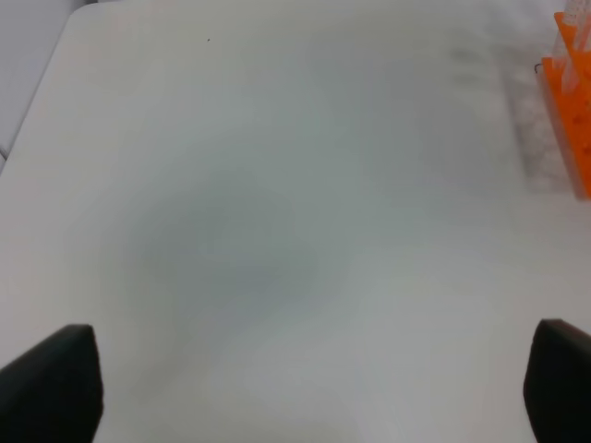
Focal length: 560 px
pixel (495, 219) depth - 36 centimeters.
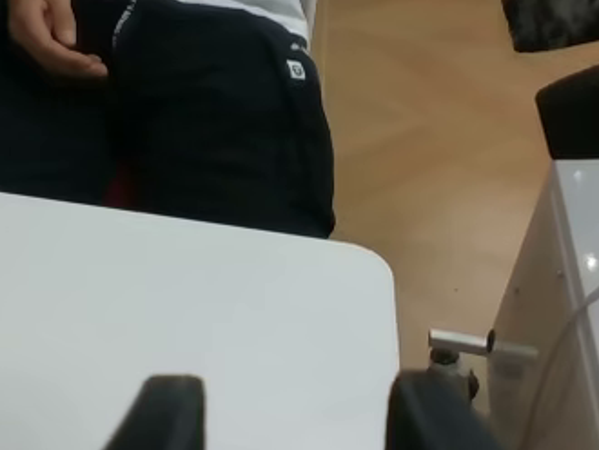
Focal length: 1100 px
pixel (445, 195) depth - 188 centimeters.
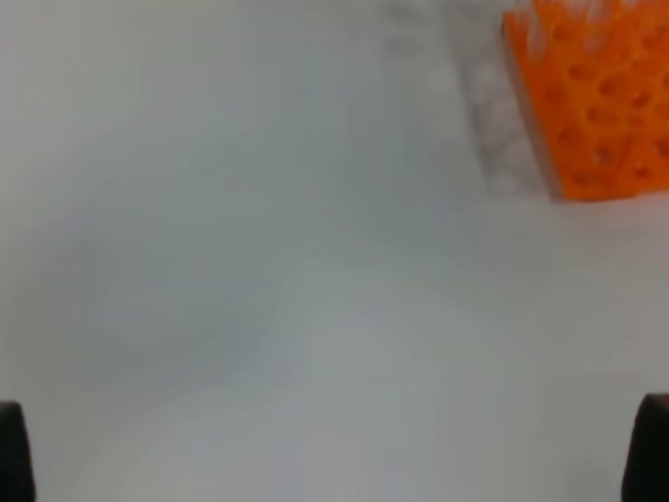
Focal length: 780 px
the large plain white matte table near (213, 271) depth - 31 centimeters.
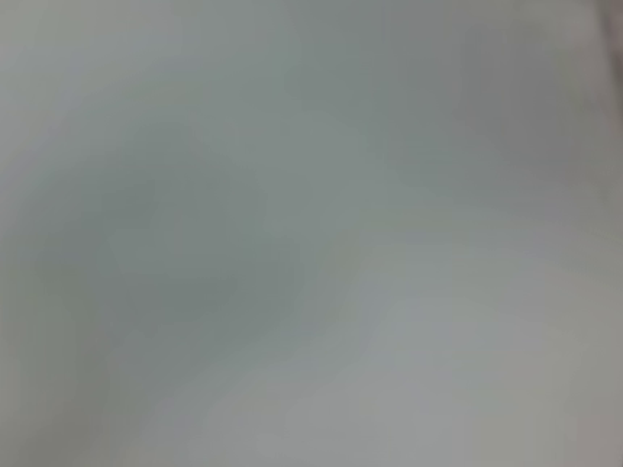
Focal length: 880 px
pixel (226, 460) depth - 35 centimeters.
